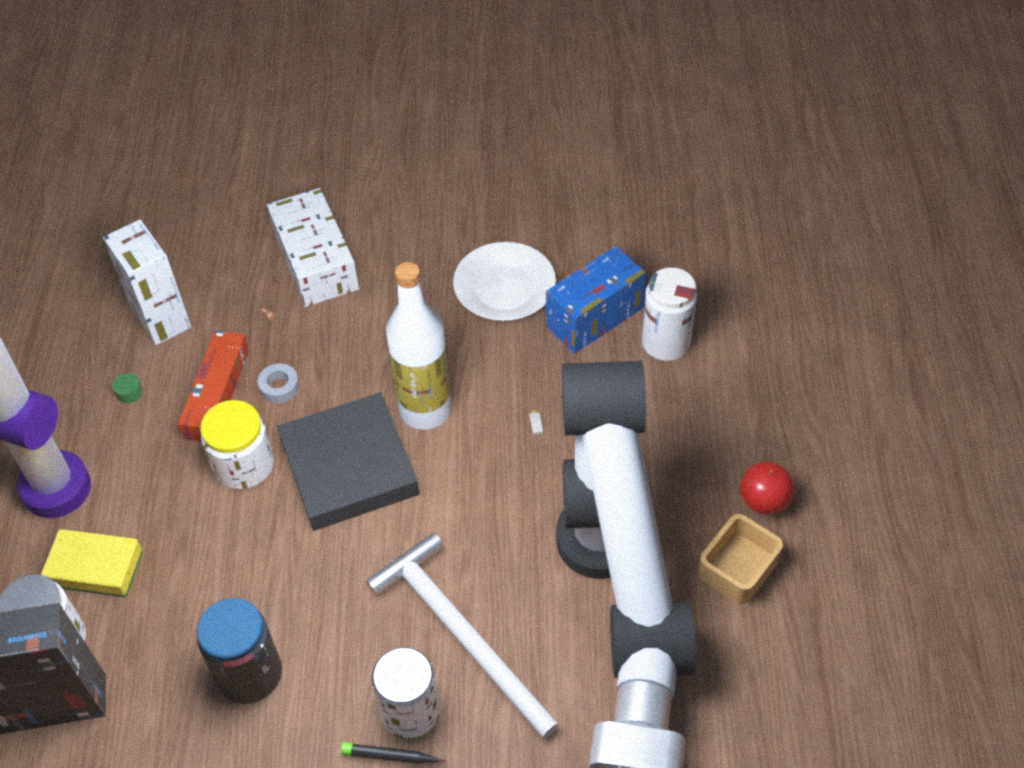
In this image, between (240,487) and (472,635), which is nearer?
(472,635)

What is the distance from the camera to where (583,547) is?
69.66 inches

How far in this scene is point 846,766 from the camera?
1626 millimetres

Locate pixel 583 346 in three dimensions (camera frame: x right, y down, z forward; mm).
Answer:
(106, -56, 2000)

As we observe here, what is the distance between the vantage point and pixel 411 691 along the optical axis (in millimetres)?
1578

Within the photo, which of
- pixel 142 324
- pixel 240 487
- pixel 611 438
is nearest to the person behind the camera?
pixel 611 438

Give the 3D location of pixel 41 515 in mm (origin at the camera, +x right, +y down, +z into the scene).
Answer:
(-643, 180, 1847)

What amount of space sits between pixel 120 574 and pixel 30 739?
0.751ft

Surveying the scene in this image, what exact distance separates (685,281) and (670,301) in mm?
43

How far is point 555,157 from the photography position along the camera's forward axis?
7.348 ft

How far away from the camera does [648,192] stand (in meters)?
2.188

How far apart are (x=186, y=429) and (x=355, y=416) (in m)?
0.239

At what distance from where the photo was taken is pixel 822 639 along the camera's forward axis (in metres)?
1.723

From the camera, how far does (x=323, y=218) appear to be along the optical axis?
2.080 meters

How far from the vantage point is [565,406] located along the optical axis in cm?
157.8

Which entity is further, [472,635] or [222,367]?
[222,367]

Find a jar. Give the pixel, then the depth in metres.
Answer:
(236, 444), 1.795 metres

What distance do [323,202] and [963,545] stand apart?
1067 millimetres

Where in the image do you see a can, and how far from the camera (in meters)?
[406,692], 1.578 meters
